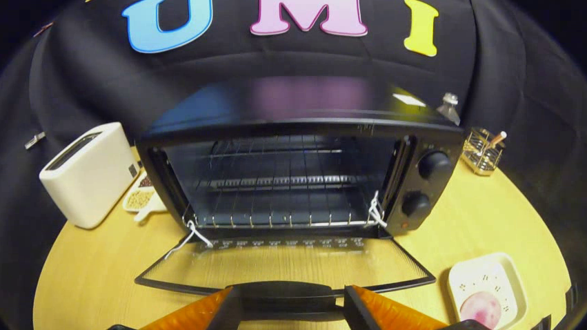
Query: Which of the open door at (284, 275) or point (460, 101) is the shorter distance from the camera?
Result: the open door at (284, 275)
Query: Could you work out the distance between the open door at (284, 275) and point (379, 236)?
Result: 14.3 cm
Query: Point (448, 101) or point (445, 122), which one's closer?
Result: point (445, 122)
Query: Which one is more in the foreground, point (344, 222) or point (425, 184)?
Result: point (425, 184)
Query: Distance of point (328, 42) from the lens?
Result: 60.2 cm
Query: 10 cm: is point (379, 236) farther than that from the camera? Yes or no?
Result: yes
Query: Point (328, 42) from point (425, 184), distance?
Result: 59.8 cm
